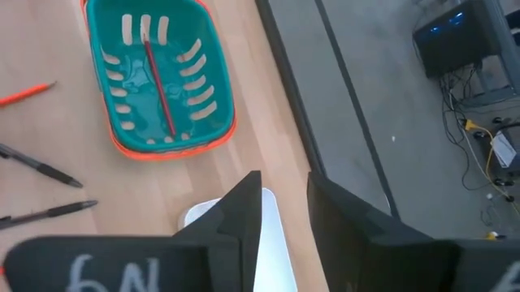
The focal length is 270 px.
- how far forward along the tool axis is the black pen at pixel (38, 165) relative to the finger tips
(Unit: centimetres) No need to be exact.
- 21 cm
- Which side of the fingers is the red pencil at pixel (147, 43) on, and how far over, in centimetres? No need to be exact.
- 19 cm to the left
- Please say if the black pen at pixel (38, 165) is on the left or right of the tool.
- left
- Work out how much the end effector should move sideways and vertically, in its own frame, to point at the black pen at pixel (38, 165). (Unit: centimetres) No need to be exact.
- 29 cm to the left, then 9 cm down
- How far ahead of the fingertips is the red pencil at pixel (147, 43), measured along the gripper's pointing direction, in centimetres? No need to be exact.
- 37 cm
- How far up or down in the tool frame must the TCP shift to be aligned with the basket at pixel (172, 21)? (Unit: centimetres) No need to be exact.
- 9 cm up
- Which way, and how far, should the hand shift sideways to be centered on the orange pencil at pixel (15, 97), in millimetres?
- 325 mm to the left
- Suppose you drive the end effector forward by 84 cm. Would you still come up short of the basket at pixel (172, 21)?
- no
